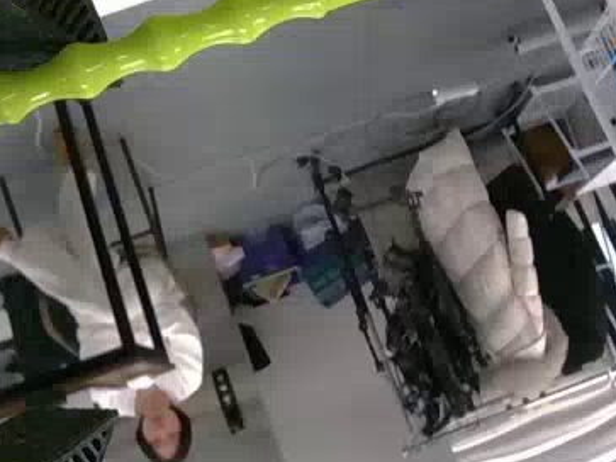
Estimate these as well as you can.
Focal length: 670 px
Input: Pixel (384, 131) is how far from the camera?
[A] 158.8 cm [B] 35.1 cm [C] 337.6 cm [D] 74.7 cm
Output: C
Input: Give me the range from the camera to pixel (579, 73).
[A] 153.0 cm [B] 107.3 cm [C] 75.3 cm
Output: A
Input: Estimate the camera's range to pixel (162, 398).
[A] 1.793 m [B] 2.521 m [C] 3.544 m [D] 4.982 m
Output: B
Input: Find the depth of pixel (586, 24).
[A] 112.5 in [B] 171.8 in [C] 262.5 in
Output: A
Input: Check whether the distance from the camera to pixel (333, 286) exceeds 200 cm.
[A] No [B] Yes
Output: B
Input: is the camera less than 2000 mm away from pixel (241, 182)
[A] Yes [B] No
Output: B
